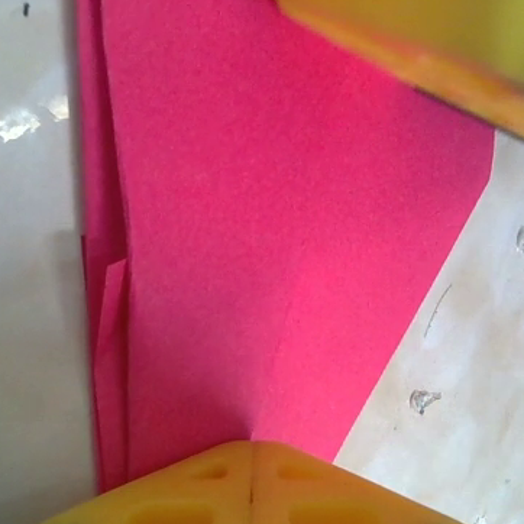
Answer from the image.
Please state the horizontal and vertical adjustment that aligns the gripper's axis with the pink sheet at 300,193. -> Approximately 0.8 centimetres to the right and 4.2 centimetres up.
How far away along the pointing direction is the pink sheet at 300,193 from the gripper fingertips? -> Around 1.9 centimetres to go.
